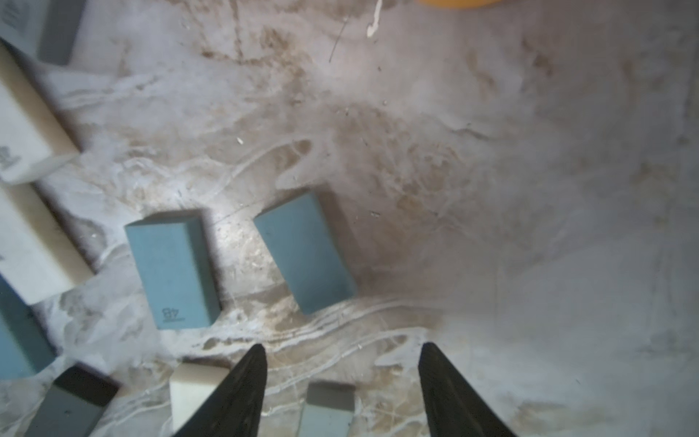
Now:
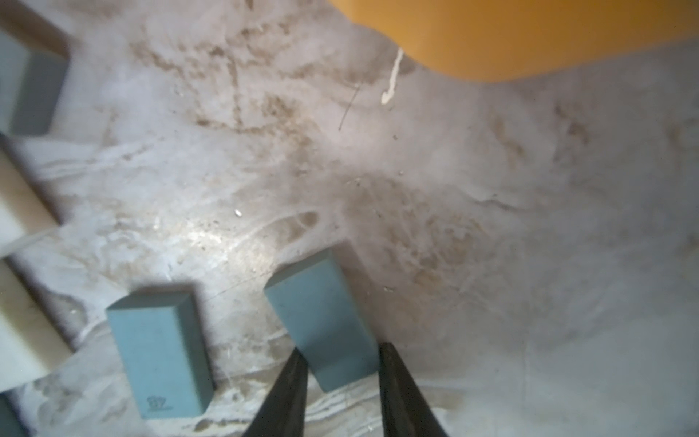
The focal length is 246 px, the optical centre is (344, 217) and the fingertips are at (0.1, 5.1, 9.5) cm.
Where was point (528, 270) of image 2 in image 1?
[499, 196]
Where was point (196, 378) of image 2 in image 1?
[205, 292]
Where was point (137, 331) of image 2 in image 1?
[153, 246]
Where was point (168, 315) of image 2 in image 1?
[180, 231]
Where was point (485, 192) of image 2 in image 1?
[460, 121]
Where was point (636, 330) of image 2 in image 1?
[594, 253]
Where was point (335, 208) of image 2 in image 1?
[327, 136]
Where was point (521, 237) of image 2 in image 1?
[493, 164]
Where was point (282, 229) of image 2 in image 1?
[279, 156]
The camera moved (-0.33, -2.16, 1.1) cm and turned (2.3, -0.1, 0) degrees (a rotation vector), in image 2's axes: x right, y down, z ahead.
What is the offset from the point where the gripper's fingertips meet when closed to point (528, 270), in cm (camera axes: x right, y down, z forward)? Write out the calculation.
Match in image 1: (499, 196)
Lens distortion: small
Without the rotation = (499, 196) rotated by (-2.3, 0.1, 0) degrees = (499, 206)
Disparity in y = 206 - 270 = -64 px
Pixels from centre = 206 - 217 = -11 px
Depth = (focal length × move down - pixels from centre × move ahead) / disparity = (246 × (-2.16) - (-11) × 1.1) / (-64) = (-531.36 - (-12.1)) / (-64) = -519.26 / (-64) = 8.1 cm
Right of the camera ≈ 6.1 cm
Down from the camera ≈ 1.6 cm
Offset = (right, down, depth) - fingertips = (6.1, 1.6, 8.1) - (0.1, 5.1, 9.5) = (6.0, -3.5, -1.4) cm
Would the fingertips close on that exact spot? no
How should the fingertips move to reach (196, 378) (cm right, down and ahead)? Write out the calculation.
Match in image 1: (205, 292)
Lens distortion: small
Without the rotation = (205, 292) rotated by (-2.3, 0.1, 0) degrees = (204, 303)
Disparity in y = 303 - 378 = -75 px
Pixels from centre = 303 - 217 = 86 px
Depth = (focal length × move down - pixels from centre × move ahead) / disparity = (246 × (-2.16) - 86 × 1.1) / (-75) = (-531.36 - 94.6) / (-75) = -625.96 / (-75) = 8.3 cm
Right of the camera ≈ -5.0 cm
Down from the camera ≈ 5.1 cm
Offset = (right, down, depth) - fingertips = (-5.0, 5.1, 8.3) - (0.1, 5.1, 9.5) = (-5.1, 0.0, -1.2) cm
Would the fingertips close on that exact spot? no
